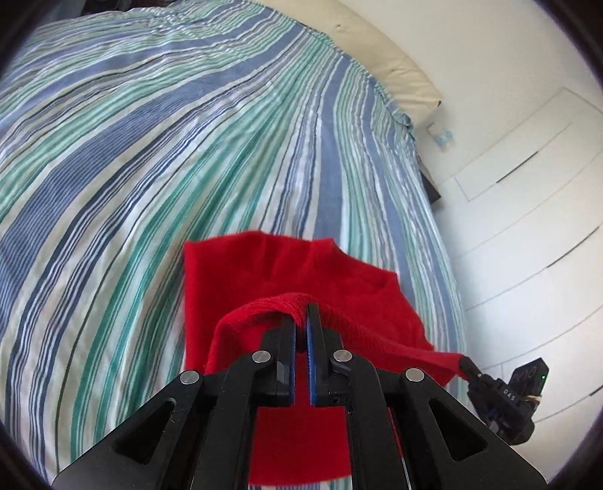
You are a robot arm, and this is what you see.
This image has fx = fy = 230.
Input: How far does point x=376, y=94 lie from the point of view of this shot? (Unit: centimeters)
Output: ~102 centimeters
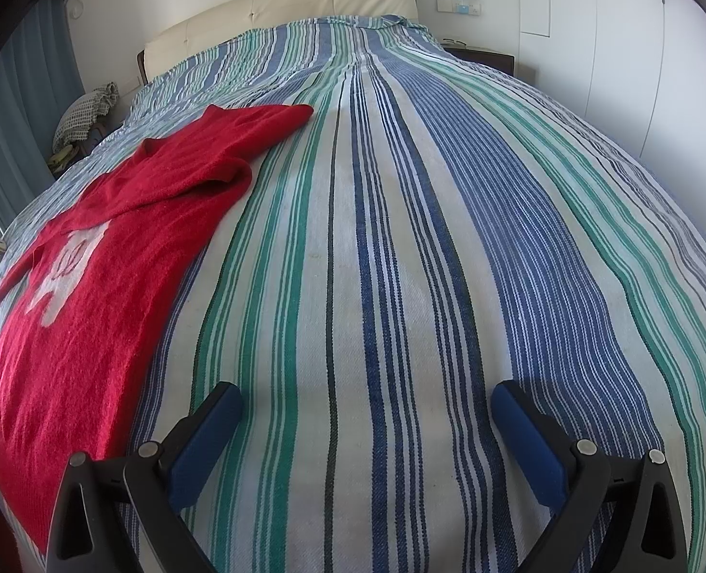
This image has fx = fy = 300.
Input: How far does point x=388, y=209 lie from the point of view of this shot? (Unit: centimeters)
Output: ~14 centimeters
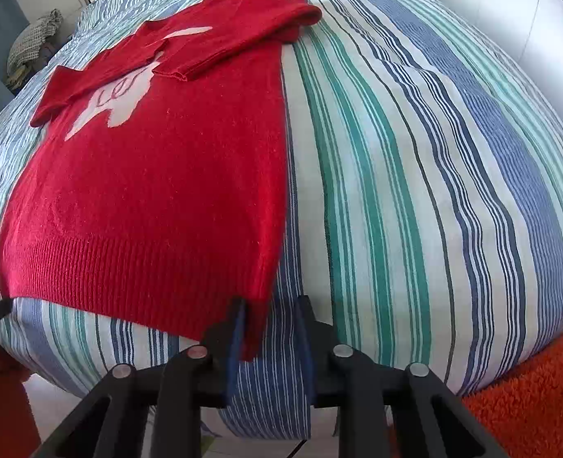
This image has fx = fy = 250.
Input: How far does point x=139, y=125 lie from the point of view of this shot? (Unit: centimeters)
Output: ~17 centimeters
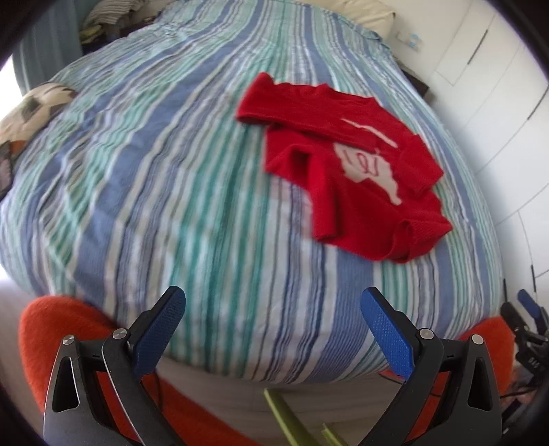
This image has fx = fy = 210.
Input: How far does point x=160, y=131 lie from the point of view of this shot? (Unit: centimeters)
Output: ~28 centimeters
